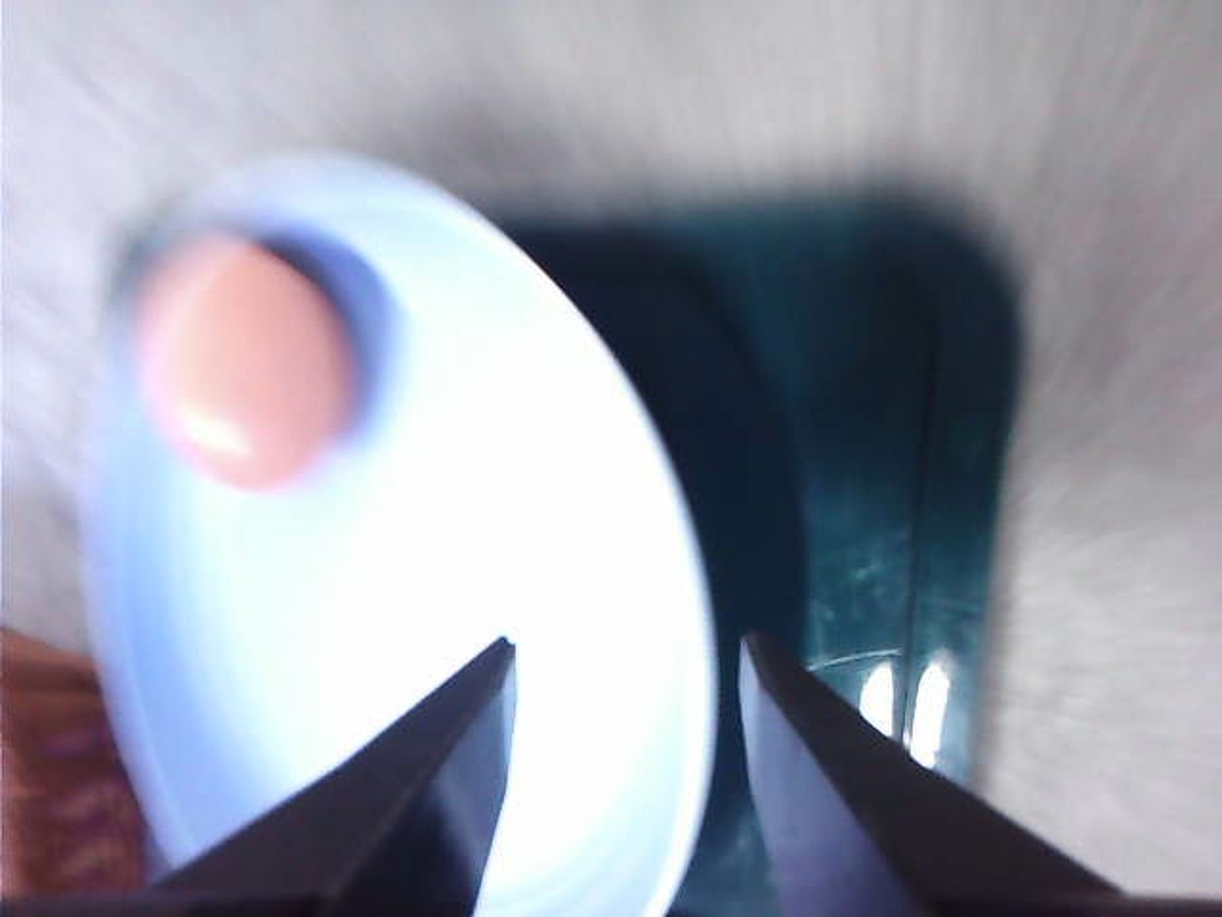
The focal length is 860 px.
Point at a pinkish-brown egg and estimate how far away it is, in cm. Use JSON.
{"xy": [247, 358], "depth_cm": 19.6}
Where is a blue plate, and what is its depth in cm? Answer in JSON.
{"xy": [457, 574], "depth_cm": 20.9}
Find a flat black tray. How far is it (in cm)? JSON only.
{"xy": [860, 478], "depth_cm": 15.9}
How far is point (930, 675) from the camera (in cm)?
15.6
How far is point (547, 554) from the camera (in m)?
0.19
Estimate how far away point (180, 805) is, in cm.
24.8
